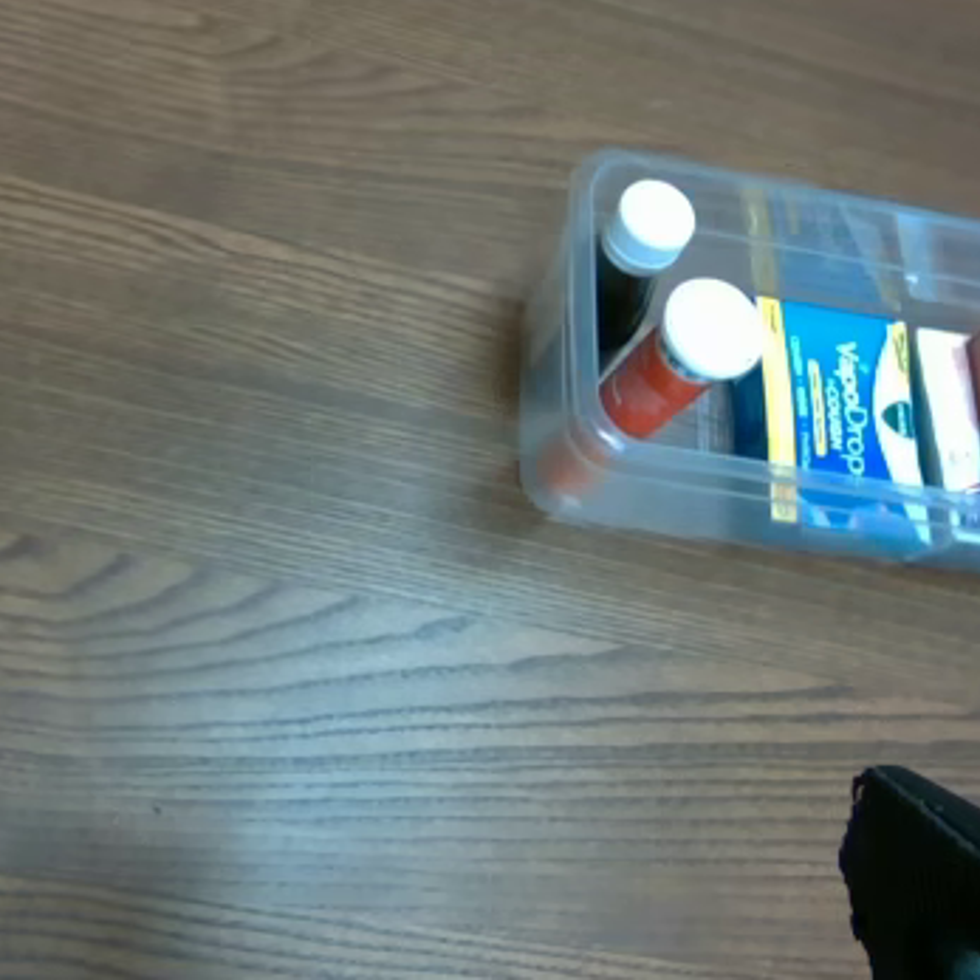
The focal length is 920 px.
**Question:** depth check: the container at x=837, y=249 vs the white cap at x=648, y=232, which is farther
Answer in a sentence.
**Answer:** It would be the container.

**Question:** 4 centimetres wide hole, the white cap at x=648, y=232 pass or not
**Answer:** Yes.

